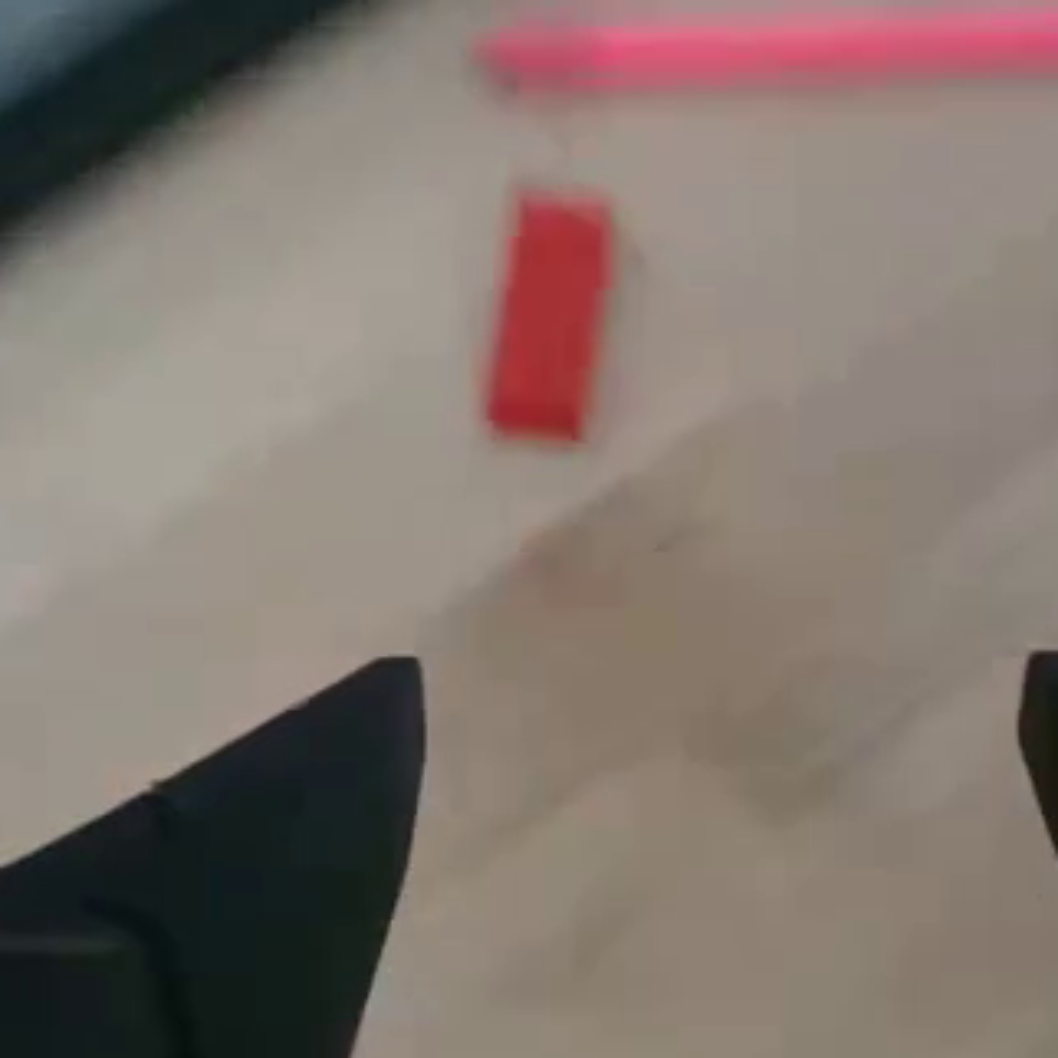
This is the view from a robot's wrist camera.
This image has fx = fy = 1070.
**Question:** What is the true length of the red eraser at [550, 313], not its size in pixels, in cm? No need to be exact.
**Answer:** ~5 centimetres

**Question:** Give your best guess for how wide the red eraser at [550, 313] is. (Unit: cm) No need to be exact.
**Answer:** ~2 centimetres

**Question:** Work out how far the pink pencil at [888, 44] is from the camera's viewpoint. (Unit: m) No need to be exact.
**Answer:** ~0.22 metres

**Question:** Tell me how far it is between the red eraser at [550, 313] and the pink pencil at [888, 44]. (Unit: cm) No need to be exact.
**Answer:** ~9 centimetres

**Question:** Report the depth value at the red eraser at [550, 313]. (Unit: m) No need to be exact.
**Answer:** ~0.22 metres

